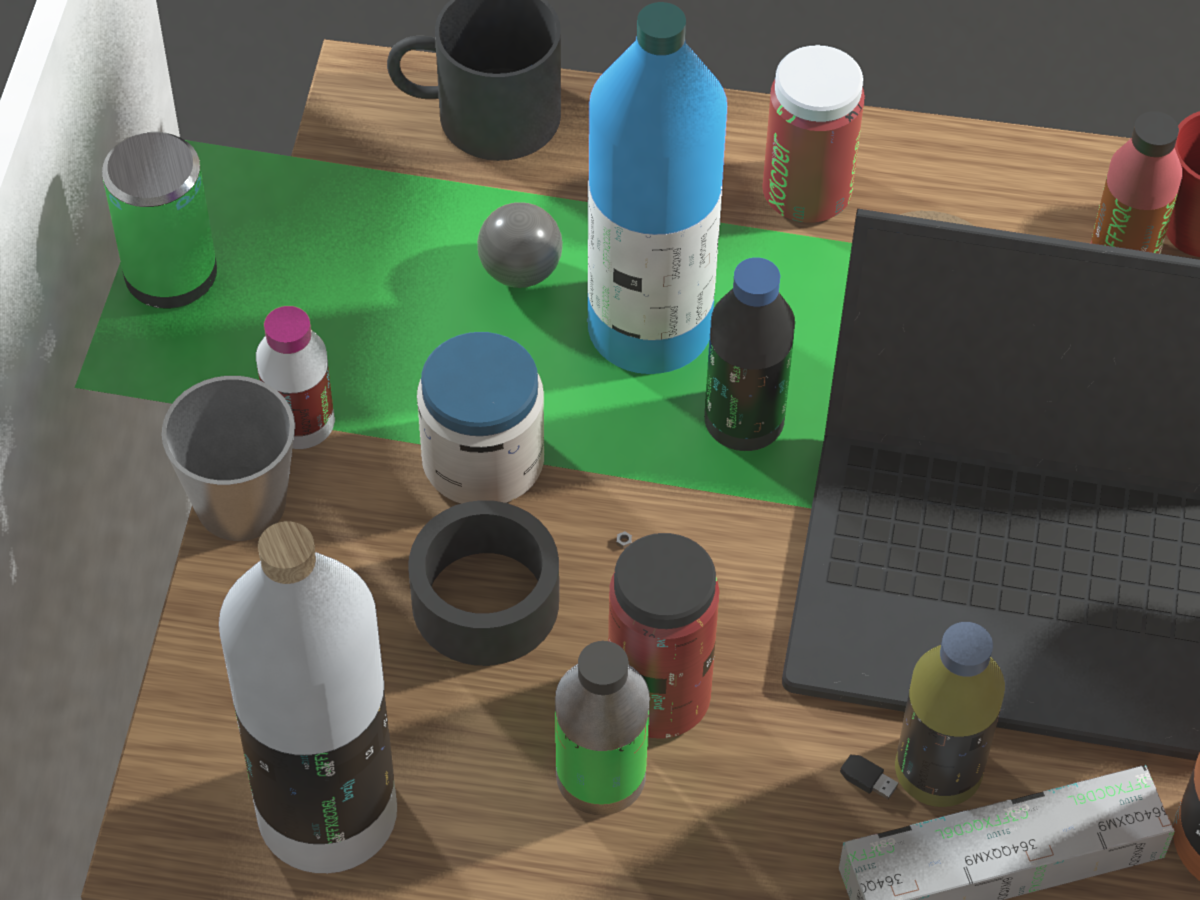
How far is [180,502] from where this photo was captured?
8.073 ft

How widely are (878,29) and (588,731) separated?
1.600m

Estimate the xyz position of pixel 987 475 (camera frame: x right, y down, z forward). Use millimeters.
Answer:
(262, 17, 1907)

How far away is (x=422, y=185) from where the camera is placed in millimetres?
2062

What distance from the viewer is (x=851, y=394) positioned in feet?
6.230

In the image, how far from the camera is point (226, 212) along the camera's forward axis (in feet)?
6.712

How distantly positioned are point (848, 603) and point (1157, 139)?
0.382 metres

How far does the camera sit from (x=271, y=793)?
66.05 inches

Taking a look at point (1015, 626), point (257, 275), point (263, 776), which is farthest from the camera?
point (257, 275)

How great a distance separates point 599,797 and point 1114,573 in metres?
0.382

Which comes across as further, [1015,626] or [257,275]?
[257,275]

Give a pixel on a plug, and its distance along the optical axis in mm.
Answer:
(867, 776), 1781 mm

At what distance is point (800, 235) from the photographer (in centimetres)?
203.8

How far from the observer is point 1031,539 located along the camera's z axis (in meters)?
1.877

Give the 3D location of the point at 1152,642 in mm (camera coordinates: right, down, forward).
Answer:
(360, 125, 1835)

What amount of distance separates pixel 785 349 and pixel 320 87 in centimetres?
47.1

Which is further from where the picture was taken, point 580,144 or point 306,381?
point 580,144

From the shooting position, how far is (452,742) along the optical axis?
180.2cm
